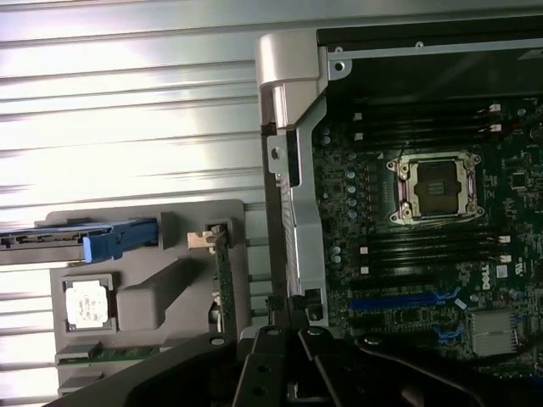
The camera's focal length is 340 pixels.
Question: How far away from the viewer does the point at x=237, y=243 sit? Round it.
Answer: 37 centimetres

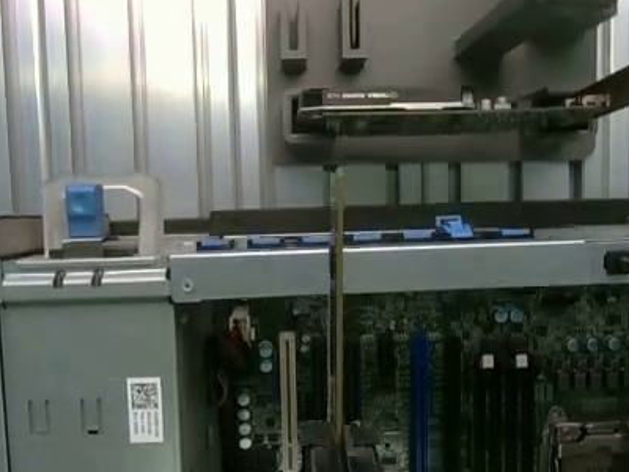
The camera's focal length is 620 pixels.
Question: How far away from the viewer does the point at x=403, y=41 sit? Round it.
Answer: 39 centimetres

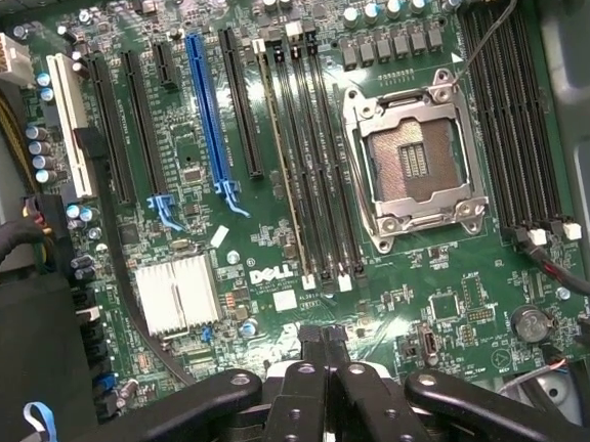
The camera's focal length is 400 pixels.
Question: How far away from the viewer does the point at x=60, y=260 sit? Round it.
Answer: 24 centimetres

